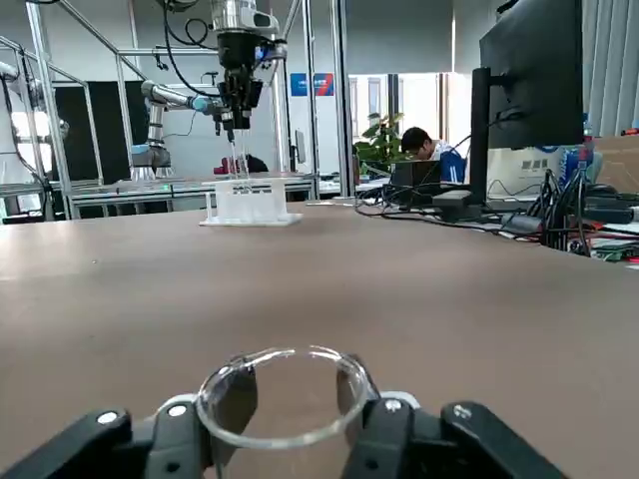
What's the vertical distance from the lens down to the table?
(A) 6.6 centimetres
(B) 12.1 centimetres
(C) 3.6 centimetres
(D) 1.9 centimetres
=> B
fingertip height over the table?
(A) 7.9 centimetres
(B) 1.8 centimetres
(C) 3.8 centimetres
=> C
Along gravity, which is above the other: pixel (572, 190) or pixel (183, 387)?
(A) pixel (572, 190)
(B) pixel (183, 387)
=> A
